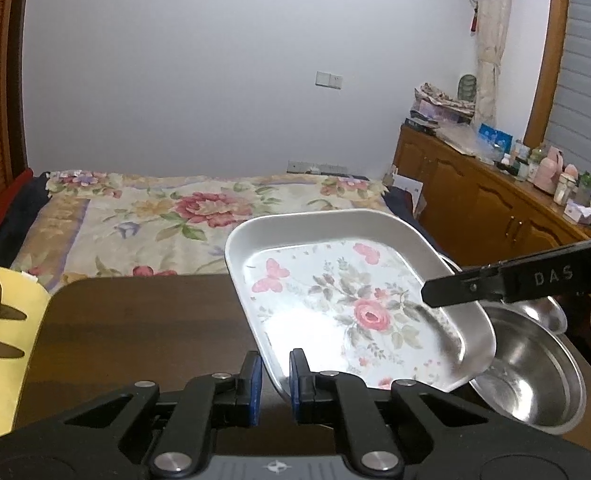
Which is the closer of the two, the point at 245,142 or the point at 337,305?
the point at 337,305

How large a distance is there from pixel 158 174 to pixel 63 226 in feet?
4.115

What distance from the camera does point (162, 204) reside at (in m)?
1.162

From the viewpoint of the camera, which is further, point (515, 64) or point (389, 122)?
point (389, 122)

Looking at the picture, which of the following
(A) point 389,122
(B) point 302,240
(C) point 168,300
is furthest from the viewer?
(A) point 389,122

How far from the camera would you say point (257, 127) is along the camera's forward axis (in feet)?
6.923

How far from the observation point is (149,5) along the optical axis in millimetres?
1534

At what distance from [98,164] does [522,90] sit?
8.806 ft

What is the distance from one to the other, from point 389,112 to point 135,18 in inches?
68.07

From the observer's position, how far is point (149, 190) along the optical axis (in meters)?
1.252

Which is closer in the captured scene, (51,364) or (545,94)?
(51,364)

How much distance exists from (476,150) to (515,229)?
557 mm

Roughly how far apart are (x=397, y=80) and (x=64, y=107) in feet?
6.965

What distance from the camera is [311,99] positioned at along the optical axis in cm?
210.5

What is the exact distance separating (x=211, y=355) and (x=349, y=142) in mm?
2200

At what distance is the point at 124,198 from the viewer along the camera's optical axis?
1.142 meters

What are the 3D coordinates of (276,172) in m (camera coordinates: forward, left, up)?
(2.290, 0.123, 0.445)

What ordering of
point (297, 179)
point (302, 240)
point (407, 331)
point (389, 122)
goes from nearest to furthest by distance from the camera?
point (407, 331) < point (302, 240) < point (297, 179) < point (389, 122)

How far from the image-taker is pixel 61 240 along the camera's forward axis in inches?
32.25

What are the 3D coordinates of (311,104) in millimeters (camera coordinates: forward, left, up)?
(2122, -106, 867)

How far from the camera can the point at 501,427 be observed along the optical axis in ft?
0.205

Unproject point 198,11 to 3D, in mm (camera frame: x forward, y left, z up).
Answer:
(1639, 523, 1327)

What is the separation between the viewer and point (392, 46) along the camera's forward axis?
202.9 centimetres
